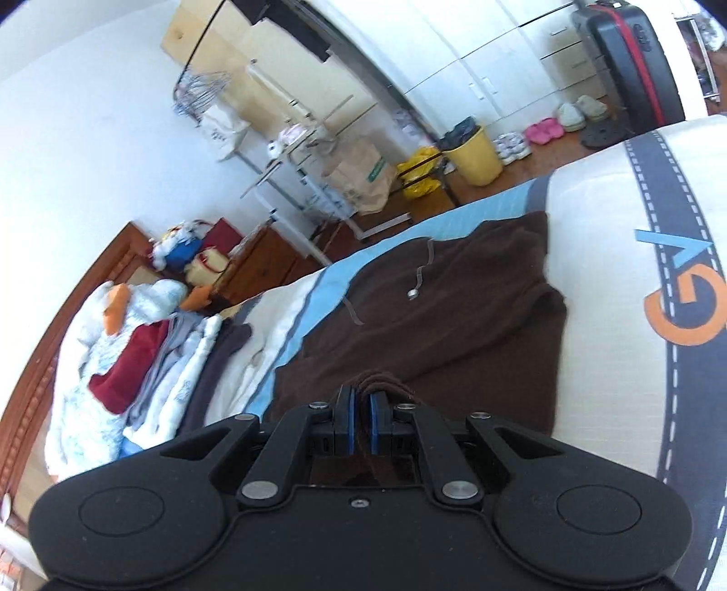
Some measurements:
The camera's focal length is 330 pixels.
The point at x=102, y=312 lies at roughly 38 inches from the camera.
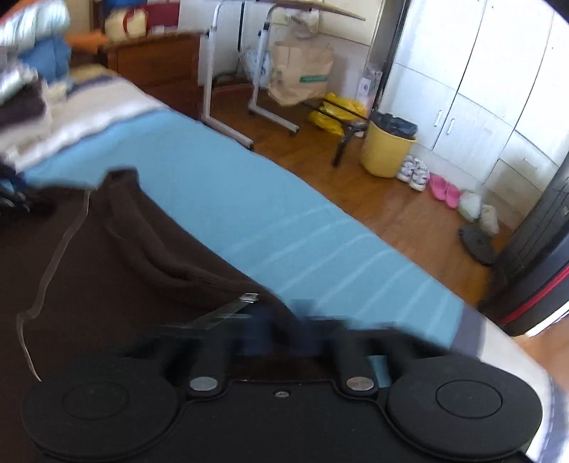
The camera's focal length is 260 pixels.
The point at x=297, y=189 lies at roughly 11 inches from the camera.
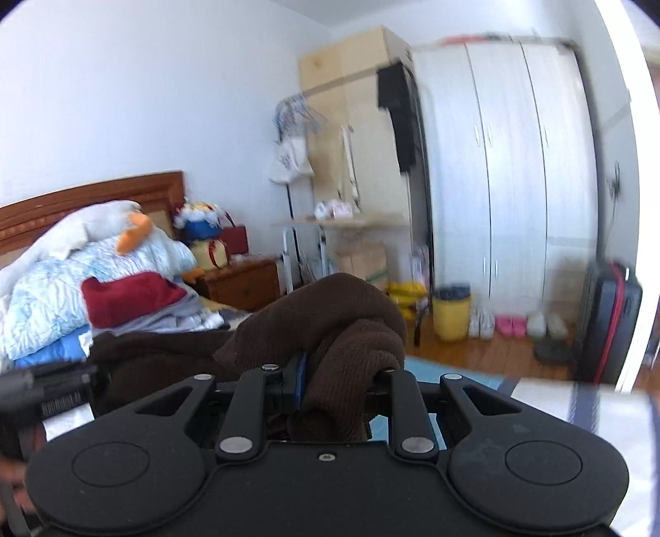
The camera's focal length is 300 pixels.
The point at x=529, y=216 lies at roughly 57 inches from the camera.
